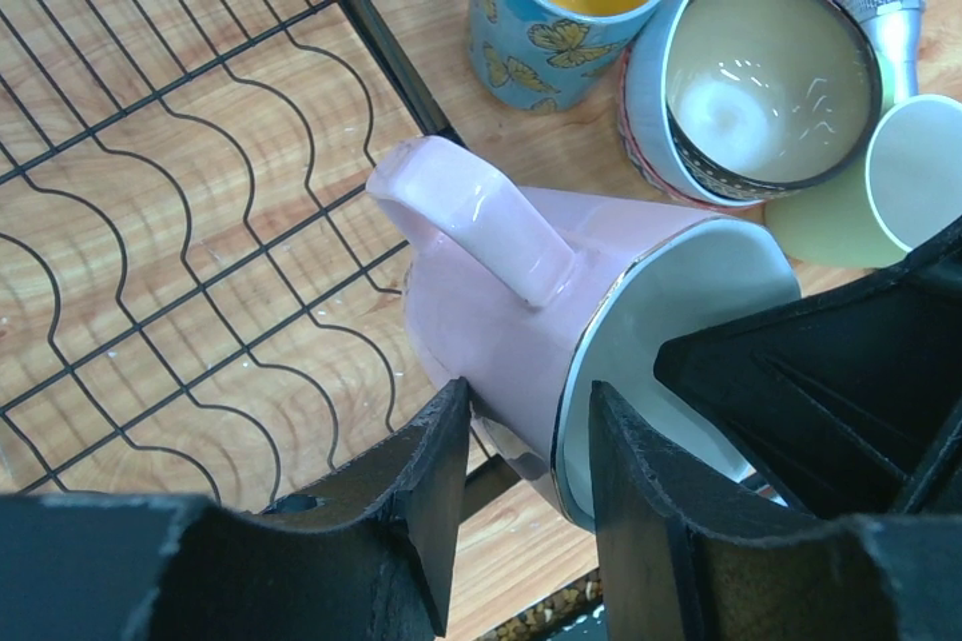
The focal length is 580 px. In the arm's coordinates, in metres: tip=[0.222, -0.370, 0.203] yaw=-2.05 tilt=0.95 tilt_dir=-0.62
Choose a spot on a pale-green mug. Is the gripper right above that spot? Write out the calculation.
Pale-green mug: pixel (893, 174)
Going straight down, the gripper lands at: (528, 393)
Error right in the image ≈ 0.230 m
Error up in the image ≈ 0.112 m
Image right, in the arm's axes = (cos(yaw), sin(yaw)) = (cos(-2.05), sin(-2.05)) = (-0.461, -0.887)
Image up, in the arm's axes = (-sin(yaw), cos(yaw)) = (0.887, -0.461)
Move = error right × image right + error up × image up = 0.230 × (-0.461, -0.887) + 0.112 × (0.887, -0.461) = (-0.007, -0.256) m
Target = tip + move = (0.222, -0.370) + (-0.007, -0.256) = (0.215, -0.626) m
Distance to move = √((-0.007)² + (-0.256)²) = 0.256 m
Lined up (within 0.02 m)? 0.256 ≥ 0.02, so no
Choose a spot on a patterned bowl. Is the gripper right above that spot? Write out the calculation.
Patterned bowl: pixel (759, 92)
Going straight down, the gripper lands at: (528, 393)
Error right in the image ≈ 0.155 m
Error up in the image ≈ 0.156 m
Image right, in the arm's axes = (cos(yaw), sin(yaw)) = (cos(-2.05), sin(-2.05)) = (-0.461, -0.887)
Image up, in the arm's axes = (-sin(yaw), cos(yaw)) = (0.887, -0.461)
Move = error right × image right + error up × image up = 0.155 × (-0.461, -0.887) + 0.156 × (0.887, -0.461) = (0.067, -0.209) m
Target = tip + move = (0.222, -0.370) + (0.067, -0.209) = (0.289, -0.579) m
Distance to move = √(0.067² + (-0.209)²) = 0.219 m
Lined up (within 0.02 m)? 0.219 ≥ 0.02, so no
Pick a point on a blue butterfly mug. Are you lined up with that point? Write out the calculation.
Blue butterfly mug: pixel (545, 54)
Going straight down, the gripper lands at: (528, 393)
Error right in the image ≈ 0.027 m
Error up in the image ≈ 0.147 m
Image right, in the arm's axes = (cos(yaw), sin(yaw)) = (cos(-2.05), sin(-2.05)) = (-0.461, -0.887)
Image up, in the arm's axes = (-sin(yaw), cos(yaw)) = (0.887, -0.461)
Move = error right × image right + error up × image up = 0.027 × (-0.461, -0.887) + 0.147 × (0.887, -0.461) = (0.118, -0.092) m
Target = tip + move = (0.222, -0.370) + (0.118, -0.092) = (0.340, -0.462) m
Distance to move = √(0.118² + (-0.092)²) = 0.150 m
Lined up (within 0.02 m)? 0.150 ≥ 0.02, so no
